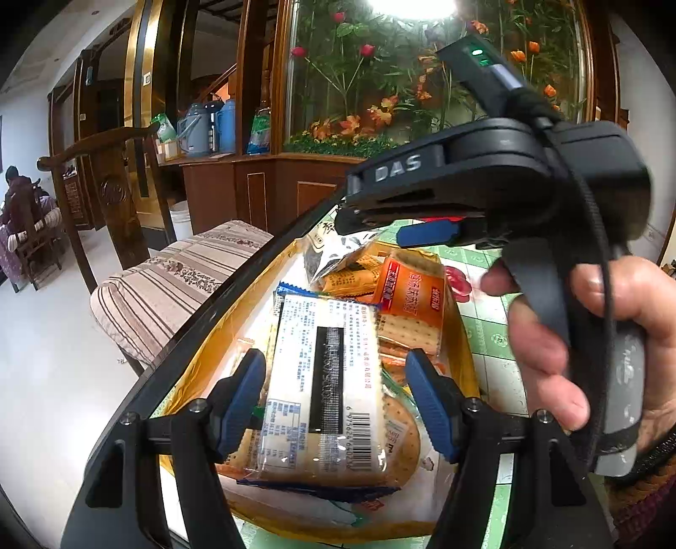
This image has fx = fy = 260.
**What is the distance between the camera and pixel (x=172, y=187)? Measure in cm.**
163.6 cm

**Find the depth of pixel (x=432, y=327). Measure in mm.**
177 mm

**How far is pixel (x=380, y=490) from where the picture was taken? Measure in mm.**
81 mm

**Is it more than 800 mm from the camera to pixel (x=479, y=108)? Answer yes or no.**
Yes

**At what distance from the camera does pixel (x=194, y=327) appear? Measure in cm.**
23.7 cm

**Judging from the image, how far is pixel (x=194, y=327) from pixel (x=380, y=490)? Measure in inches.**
9.1 in

